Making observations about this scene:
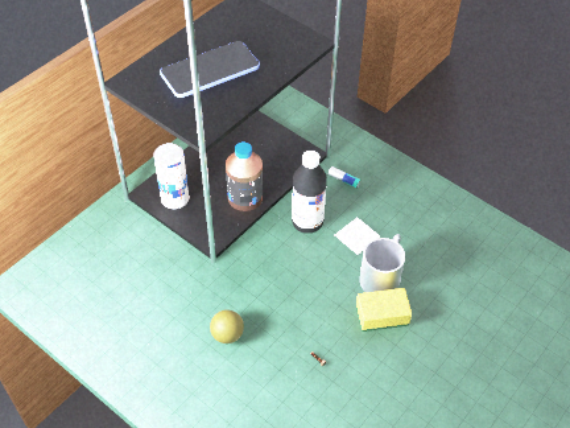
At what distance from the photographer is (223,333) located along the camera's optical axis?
137.0 cm

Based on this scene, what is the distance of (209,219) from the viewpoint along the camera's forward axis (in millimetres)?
1407

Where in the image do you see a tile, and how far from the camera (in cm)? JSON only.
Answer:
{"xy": [356, 235], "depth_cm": 154.9}

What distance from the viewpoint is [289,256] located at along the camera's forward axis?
152.0 cm

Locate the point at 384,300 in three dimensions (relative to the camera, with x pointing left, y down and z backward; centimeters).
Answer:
(-17.2, 14.9, -141.8)

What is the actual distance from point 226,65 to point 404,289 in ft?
1.62

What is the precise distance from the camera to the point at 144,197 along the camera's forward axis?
1.59 m

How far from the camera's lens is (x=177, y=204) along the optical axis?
1.56m

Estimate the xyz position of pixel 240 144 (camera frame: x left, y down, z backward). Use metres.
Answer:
(0.080, -0.125, -1.487)

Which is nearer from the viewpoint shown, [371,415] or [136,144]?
[371,415]

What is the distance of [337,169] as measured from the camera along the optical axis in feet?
5.34

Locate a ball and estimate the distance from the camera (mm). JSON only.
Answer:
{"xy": [227, 326], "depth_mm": 1369}

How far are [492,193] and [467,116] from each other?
342 mm

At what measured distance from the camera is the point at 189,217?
1562 mm

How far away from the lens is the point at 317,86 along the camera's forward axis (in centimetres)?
288.8

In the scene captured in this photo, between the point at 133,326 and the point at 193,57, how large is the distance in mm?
526

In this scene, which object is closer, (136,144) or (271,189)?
(271,189)

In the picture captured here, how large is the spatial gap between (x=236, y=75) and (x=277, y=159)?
0.31 metres
